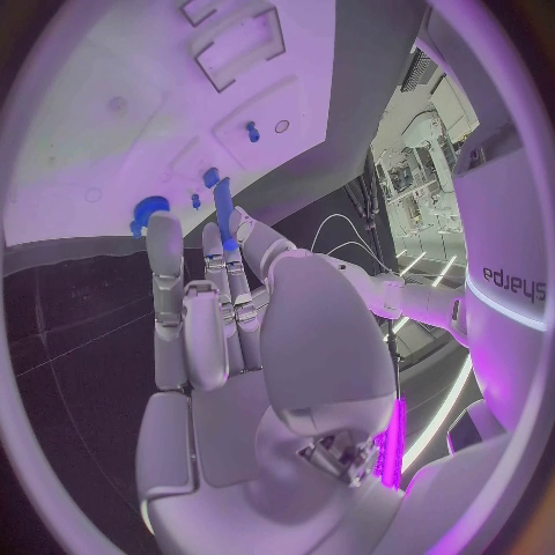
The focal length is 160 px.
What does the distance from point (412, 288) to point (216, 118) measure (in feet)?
1.807

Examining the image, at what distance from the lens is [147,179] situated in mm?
152

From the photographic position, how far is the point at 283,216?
66.1cm

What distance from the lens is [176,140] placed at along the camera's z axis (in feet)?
0.430

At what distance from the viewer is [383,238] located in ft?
3.821

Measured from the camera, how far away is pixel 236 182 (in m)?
0.268

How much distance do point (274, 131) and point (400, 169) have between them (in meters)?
3.762

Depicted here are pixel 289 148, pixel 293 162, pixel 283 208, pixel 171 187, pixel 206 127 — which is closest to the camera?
pixel 206 127

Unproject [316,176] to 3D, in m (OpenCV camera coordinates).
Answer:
(0.127, -0.236, 0.410)

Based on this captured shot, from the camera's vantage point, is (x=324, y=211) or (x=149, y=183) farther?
(x=324, y=211)

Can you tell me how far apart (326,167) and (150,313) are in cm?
91.7

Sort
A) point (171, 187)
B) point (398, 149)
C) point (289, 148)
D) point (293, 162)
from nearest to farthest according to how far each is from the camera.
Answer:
point (171, 187), point (289, 148), point (293, 162), point (398, 149)

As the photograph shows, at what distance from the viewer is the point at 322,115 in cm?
18.8

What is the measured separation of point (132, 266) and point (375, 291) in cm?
103.6

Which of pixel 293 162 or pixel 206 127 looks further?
pixel 293 162

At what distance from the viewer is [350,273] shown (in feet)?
1.025

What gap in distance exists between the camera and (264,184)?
33.5 centimetres

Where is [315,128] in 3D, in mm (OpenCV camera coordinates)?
(73, -203, 216)

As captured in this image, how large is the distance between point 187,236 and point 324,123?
38.2 cm

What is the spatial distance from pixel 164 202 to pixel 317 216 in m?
0.621

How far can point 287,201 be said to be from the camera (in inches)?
20.12

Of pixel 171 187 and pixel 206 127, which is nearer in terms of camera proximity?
pixel 206 127

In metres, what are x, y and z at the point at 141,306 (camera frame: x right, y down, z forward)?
(-0.660, 0.119, 0.623)
